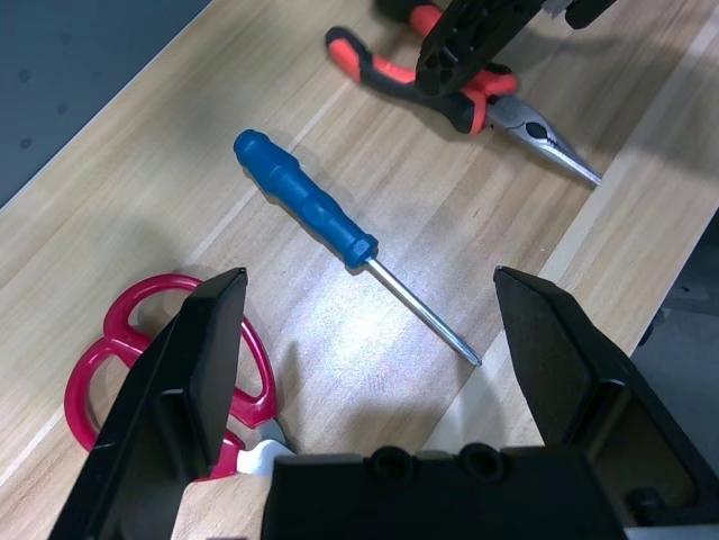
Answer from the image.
**Question:** Of the surface at (64, 273) and the surface at (400, 465), which sits deeper in the scene?
**Answer:** the surface at (64, 273)

**Question:** Of the surface at (103, 501) and the surface at (235, 503), which sits deeper in the scene?
**Answer:** the surface at (235, 503)

**Question:** Of the surface at (194, 118) and the screwdriver at (338, 231), which sits deeper in the scene?
**Answer:** the surface at (194, 118)

**Question:** From where this photo was taken, how far away is the surface at (348, 315)?
**Answer:** ~211 millimetres

**Question:** Tell me how far into the scene the surface at (201, 113) sits, measured from the camera.
**Answer:** ~239 millimetres

**Question:** what is distance between the screwdriver at (338, 231) and the surface at (400, 465)
**Answer:** ~149 millimetres

